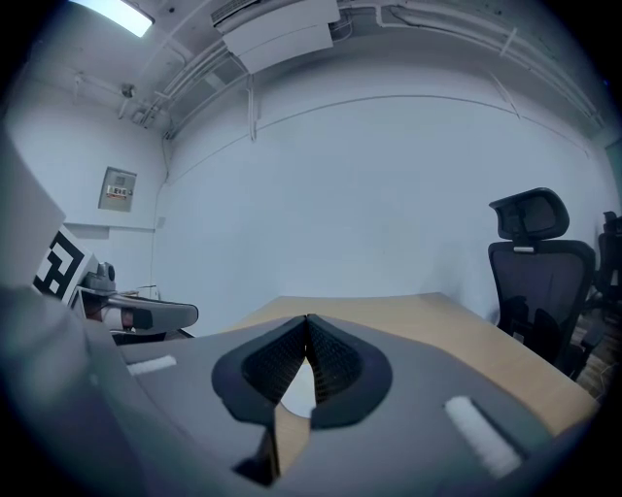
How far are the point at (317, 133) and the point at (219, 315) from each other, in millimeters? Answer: They're about 1719 mm apart.
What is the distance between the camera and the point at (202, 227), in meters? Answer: Roughly 1.215 m from the viewpoint.
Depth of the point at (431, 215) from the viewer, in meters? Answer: It's 0.698 m away.
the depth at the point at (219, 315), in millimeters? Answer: The camera is 1156 mm from the point at (219, 315).
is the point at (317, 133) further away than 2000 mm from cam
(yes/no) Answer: no
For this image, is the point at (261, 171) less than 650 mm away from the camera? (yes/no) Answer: no
